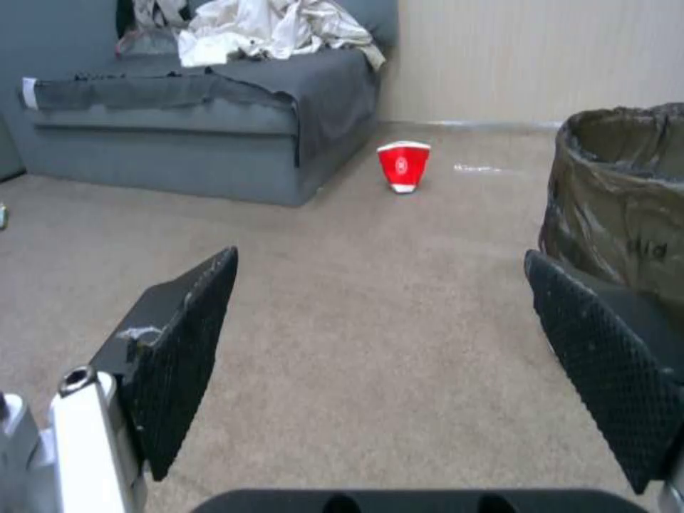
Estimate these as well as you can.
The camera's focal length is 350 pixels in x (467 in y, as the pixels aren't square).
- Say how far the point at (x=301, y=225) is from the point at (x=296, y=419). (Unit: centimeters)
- 50.9 centimeters or so.
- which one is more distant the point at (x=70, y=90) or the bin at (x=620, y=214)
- The point at (x=70, y=90) sits farther back.
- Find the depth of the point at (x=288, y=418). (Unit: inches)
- 18.4 inches or so.
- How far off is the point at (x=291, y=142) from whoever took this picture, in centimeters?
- About 91.4 centimeters from the camera.
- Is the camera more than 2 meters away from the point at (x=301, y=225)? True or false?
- False
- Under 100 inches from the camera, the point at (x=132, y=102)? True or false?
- True
